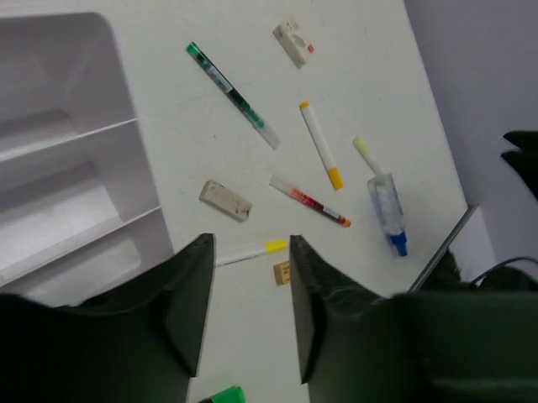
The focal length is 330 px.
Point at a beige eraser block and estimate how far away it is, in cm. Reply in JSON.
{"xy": [282, 268], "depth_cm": 36.4}
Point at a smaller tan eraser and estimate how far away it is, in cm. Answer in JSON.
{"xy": [215, 195], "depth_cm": 32.1}
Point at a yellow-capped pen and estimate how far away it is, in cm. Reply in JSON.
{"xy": [307, 111], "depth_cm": 41.6}
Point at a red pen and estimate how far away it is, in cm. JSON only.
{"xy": [284, 186], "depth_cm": 38.8}
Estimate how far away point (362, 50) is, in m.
0.518
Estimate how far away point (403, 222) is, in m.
0.494
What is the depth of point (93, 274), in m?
0.257
